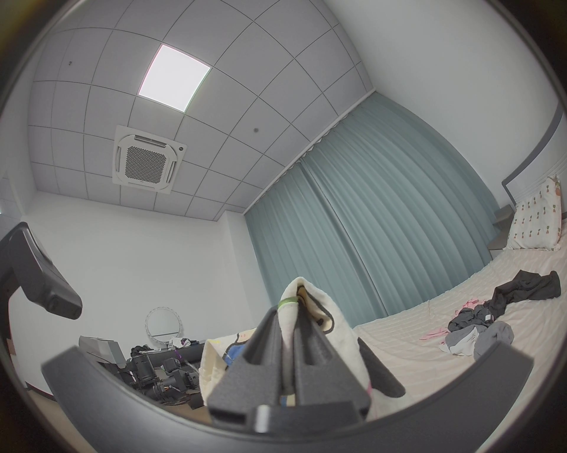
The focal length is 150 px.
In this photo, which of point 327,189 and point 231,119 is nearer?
point 231,119

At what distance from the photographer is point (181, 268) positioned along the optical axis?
213.0 centimetres

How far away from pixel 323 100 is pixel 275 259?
99.17 inches

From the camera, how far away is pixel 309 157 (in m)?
2.318

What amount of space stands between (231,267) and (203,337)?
1.231 metres

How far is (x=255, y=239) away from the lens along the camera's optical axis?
2.929 metres

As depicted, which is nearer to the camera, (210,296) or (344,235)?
(344,235)

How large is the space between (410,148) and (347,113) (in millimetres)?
1101

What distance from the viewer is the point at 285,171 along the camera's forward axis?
260.3 cm

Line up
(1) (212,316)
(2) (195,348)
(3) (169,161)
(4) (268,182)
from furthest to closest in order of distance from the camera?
(4) (268,182) → (1) (212,316) → (3) (169,161) → (2) (195,348)

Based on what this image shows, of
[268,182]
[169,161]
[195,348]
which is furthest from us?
[268,182]

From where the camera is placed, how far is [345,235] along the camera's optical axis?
1.810 meters

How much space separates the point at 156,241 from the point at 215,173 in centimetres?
146.5

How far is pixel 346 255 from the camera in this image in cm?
175.9

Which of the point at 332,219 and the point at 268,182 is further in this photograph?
the point at 268,182

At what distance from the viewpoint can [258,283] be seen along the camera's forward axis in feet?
8.292

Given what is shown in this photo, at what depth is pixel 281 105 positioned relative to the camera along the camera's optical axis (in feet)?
5.276

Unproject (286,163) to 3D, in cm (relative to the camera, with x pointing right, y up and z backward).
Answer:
(7.0, 108.4, -251.3)

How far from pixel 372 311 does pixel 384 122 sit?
236.3 centimetres

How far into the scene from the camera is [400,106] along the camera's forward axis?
1.382 metres

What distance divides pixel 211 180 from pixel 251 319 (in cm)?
226.1

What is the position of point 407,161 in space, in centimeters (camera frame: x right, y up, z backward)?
(143.1, 74.7, -136.7)

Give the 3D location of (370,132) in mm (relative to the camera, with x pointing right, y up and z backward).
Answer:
(1177, 1264, -1681)
